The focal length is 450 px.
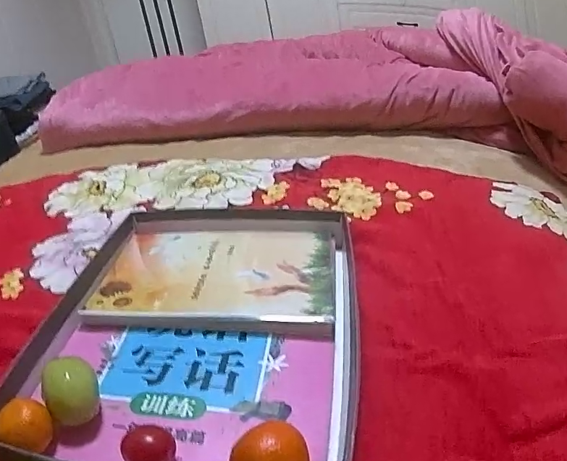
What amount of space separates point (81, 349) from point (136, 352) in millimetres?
47

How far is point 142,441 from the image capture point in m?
0.207

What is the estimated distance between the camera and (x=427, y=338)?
30.4 centimetres

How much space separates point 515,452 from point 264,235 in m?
0.293

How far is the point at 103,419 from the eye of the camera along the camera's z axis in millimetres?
246

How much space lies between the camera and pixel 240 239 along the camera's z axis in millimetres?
428

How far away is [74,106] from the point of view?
0.831 meters

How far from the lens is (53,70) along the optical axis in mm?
2595

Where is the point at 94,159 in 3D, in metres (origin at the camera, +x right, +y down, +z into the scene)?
(-0.329, -0.142, 0.750)

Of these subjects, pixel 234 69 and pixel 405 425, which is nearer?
pixel 405 425

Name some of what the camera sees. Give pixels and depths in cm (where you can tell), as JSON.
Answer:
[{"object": "red tomato", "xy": [147, 448], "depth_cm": 20.5}, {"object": "shallow grey box", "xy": [348, 352]}]

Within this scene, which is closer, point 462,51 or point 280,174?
point 280,174

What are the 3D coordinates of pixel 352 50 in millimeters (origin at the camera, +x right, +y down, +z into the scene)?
(209, -497, 1146)

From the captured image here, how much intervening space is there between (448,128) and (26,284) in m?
0.724

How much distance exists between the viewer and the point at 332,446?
0.762ft

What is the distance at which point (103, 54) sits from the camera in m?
3.175

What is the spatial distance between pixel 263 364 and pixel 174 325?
7.9 centimetres

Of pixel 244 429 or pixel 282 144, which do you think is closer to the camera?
pixel 244 429
